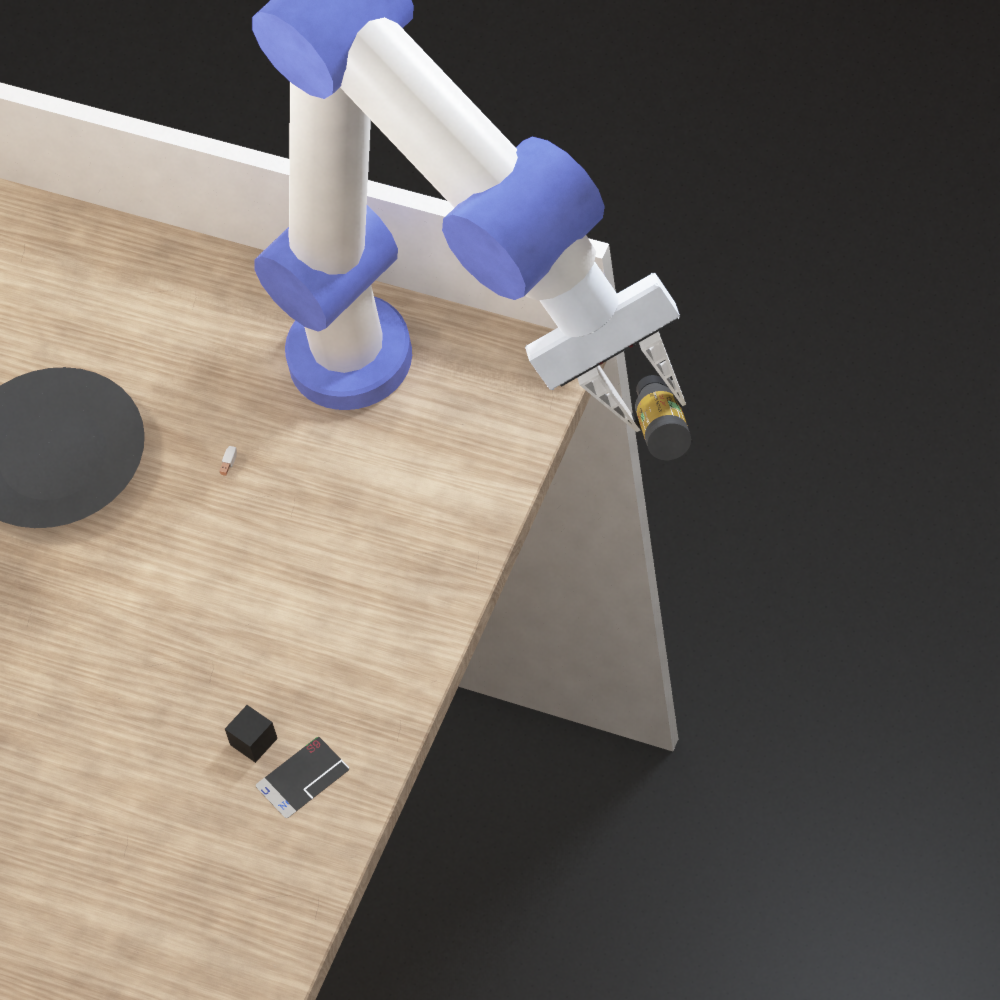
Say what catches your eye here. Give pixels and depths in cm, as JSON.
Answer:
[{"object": "plug", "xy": [228, 460], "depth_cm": 429.3}, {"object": "cube", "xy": [251, 733], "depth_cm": 407.8}]

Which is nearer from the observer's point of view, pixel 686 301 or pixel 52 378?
pixel 52 378

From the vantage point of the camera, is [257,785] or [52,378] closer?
[257,785]

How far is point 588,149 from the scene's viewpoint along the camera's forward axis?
566.3 centimetres

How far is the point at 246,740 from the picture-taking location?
4.07 metres

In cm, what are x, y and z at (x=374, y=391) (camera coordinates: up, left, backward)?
(11.9, 13.8, -430.2)

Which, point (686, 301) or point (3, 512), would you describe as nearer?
point (3, 512)

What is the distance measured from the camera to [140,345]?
4401mm

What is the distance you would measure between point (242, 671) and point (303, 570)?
136mm

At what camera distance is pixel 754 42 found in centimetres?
573.5

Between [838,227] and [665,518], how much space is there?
0.53 metres

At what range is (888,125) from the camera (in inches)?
221.61

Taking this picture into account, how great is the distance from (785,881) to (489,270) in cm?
152.3

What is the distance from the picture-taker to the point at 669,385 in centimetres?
384.2

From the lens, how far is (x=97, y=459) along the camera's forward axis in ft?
14.17

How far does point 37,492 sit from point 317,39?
826mm

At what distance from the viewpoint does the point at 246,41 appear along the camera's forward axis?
5838 millimetres

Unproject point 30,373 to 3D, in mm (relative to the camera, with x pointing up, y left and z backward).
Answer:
(141, 524, -4374)
